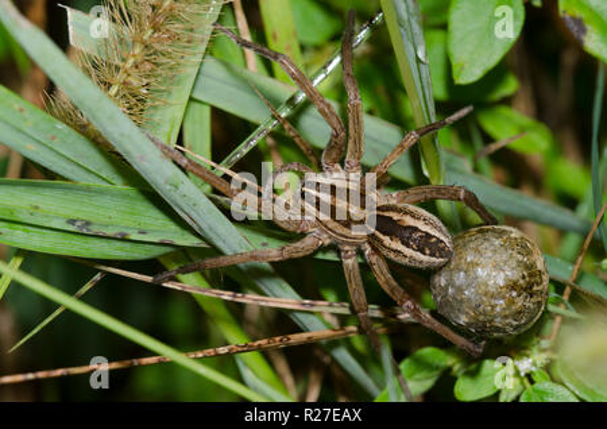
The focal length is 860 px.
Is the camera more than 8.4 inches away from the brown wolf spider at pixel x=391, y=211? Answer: No
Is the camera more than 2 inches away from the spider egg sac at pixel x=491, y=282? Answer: Yes
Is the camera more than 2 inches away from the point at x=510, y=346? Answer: Yes
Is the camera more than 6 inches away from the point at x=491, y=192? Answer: No
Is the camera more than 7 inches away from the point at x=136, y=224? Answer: No
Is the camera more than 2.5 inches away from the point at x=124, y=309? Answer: Yes
